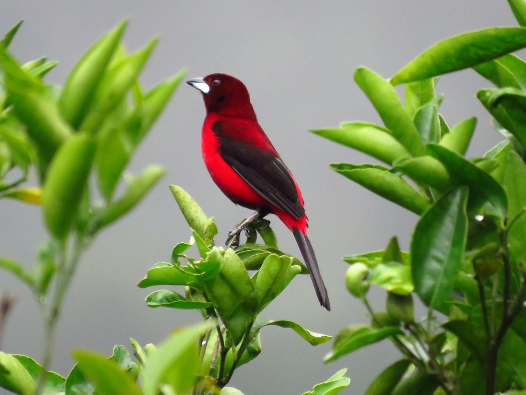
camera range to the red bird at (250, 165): 56.3 centimetres
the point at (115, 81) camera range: 25.5 centimetres
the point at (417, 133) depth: 30.1 centimetres
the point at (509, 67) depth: 32.5 centimetres
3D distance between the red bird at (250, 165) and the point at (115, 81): 31.0 centimetres
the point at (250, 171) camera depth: 55.8 centimetres
